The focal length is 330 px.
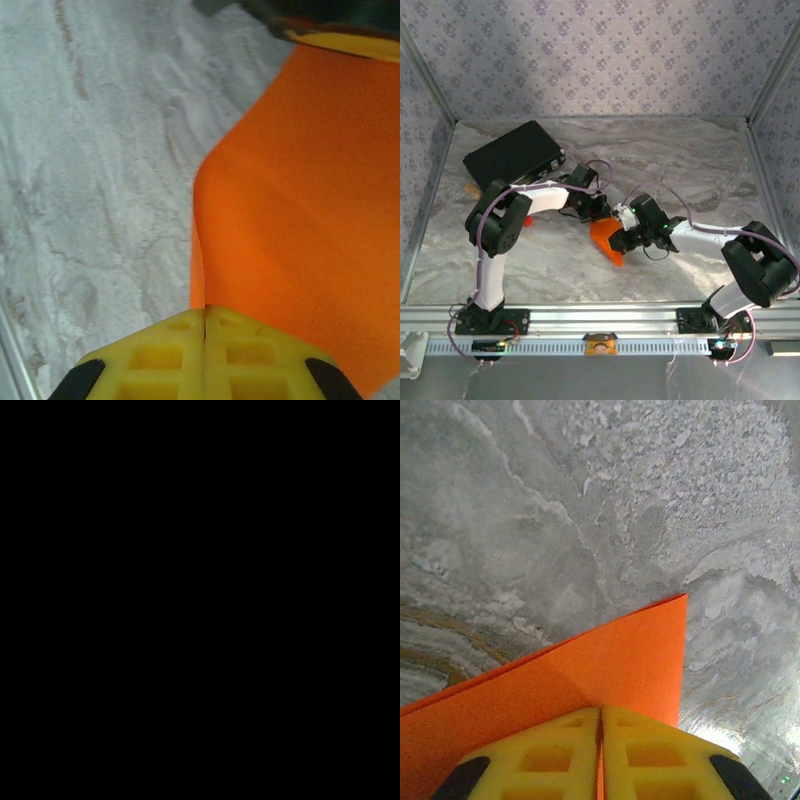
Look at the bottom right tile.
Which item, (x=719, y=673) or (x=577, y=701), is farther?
(x=719, y=673)

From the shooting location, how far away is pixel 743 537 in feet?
0.374

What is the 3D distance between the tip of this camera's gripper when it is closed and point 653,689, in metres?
0.023

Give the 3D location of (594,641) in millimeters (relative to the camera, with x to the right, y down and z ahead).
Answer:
(-1, 10, 82)

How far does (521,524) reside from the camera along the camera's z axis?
6.1 cm

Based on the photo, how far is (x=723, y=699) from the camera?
148mm

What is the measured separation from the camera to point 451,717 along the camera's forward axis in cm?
6.2

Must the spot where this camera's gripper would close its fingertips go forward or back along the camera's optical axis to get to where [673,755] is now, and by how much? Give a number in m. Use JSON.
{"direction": "back", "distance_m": 0.023}

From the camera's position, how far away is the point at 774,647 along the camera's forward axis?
6.65 inches

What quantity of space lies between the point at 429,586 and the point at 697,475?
0.236ft

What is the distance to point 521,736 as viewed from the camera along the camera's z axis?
2.83 inches

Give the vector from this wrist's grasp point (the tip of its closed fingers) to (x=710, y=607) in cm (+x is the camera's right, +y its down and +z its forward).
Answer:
(3.9, -3.3, 2.1)

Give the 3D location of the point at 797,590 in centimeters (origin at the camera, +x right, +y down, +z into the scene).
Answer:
(9.8, -0.5, 16.4)

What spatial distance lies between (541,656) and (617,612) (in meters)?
0.023

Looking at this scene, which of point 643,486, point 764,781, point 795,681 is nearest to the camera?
point 643,486

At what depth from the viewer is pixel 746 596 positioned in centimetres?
13.0

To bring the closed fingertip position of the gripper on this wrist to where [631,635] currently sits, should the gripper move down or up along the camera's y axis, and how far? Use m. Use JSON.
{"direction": "up", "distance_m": 0.025}

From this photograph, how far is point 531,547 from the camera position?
0.063m

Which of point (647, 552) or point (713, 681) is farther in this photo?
point (713, 681)

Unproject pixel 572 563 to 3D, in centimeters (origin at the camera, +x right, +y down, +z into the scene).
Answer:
(-0.6, -0.8, 7.1)

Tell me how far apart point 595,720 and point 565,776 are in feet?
0.075

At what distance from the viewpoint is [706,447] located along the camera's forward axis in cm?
8.7

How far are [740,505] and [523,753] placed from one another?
0.096 m

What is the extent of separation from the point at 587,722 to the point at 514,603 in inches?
1.38

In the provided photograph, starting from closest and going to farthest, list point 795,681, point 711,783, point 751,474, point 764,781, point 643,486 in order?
point 711,783, point 643,486, point 751,474, point 795,681, point 764,781

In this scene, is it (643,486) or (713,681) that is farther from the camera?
(713,681)

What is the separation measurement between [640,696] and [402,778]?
65mm
